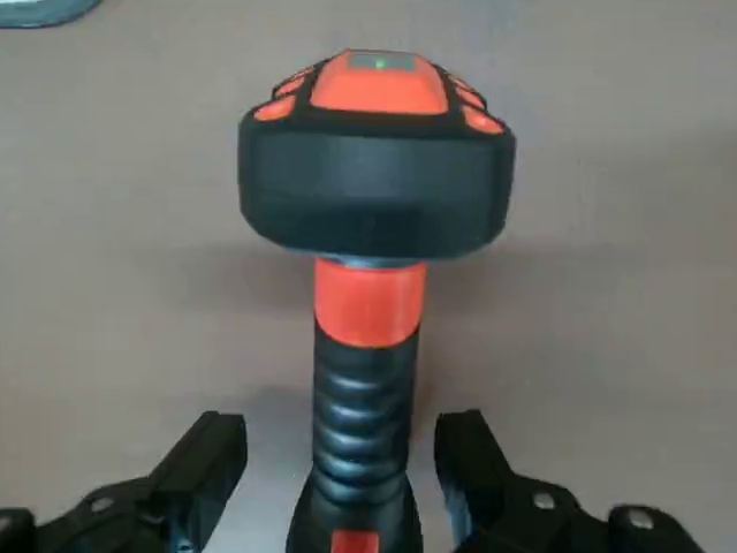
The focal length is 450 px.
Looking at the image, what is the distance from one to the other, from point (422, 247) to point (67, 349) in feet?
0.62

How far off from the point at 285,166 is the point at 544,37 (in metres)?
0.14

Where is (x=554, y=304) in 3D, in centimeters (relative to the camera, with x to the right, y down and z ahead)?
(7.8, 1.0, 19.0)

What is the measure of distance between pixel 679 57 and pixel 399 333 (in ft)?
0.54

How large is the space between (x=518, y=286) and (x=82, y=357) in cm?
19.8

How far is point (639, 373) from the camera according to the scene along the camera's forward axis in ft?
0.64

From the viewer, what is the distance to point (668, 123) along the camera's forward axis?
6.93 inches

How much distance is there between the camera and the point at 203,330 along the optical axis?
0.647 ft

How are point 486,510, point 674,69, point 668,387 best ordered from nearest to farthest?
point 486,510 < point 674,69 < point 668,387

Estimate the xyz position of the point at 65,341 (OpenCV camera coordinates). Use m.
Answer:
(-0.140, 0.027, 0.201)

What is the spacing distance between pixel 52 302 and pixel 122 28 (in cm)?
12.1

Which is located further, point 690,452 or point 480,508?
point 690,452

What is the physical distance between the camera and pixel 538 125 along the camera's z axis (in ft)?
0.58

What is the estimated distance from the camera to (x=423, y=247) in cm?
9.1

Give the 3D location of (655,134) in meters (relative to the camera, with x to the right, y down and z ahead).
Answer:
(0.114, -0.059, 0.177)

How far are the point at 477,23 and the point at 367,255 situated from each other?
0.432 ft

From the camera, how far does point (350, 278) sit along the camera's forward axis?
10.4cm

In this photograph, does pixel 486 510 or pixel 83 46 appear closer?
pixel 486 510

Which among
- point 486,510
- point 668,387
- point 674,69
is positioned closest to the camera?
point 486,510

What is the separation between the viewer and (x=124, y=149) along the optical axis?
185 mm

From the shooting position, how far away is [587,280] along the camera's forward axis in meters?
0.19

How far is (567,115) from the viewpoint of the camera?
0.18 m
